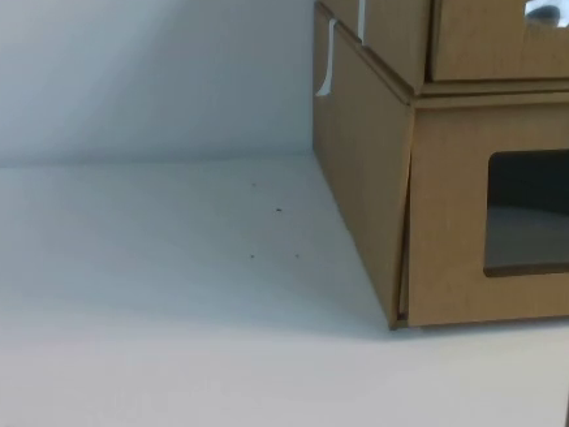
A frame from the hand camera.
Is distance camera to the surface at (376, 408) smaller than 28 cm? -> no
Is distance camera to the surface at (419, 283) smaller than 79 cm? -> yes
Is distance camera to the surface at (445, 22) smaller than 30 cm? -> no
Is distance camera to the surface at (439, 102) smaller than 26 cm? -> no
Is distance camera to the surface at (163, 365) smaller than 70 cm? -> yes
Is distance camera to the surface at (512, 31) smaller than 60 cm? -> yes
